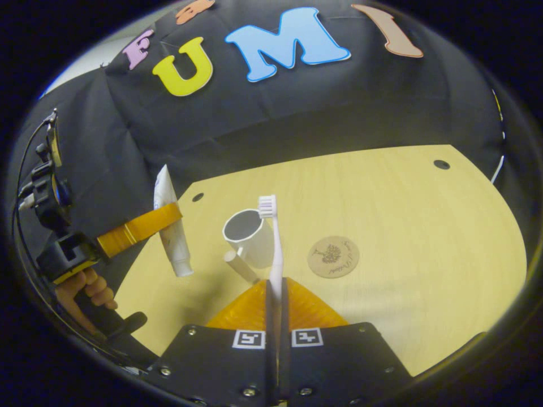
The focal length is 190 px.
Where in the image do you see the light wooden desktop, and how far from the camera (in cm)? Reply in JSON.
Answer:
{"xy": [394, 225], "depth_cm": 30.1}

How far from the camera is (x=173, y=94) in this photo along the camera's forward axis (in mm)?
591

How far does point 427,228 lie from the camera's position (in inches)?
10.23

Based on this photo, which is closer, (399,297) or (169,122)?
(399,297)

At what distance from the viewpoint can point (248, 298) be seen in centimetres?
11.1

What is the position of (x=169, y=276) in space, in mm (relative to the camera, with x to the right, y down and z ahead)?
(-275, 219, 399)

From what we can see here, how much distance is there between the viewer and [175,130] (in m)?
0.720

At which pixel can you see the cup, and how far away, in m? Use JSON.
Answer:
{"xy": [248, 240], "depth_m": 0.269}

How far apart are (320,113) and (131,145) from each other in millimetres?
1023

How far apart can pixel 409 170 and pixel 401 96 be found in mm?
278

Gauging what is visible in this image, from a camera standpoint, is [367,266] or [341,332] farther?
[367,266]

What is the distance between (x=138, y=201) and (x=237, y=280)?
0.894 meters

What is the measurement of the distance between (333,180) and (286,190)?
13.8cm

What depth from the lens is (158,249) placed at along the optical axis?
51.9cm

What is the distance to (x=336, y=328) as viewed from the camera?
0.066m

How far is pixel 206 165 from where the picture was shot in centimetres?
81.8

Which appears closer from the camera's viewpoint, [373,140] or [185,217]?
[373,140]

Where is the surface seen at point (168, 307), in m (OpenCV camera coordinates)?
(-0.247, 0.277, 0.313)

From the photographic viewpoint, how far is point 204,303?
0.305 metres
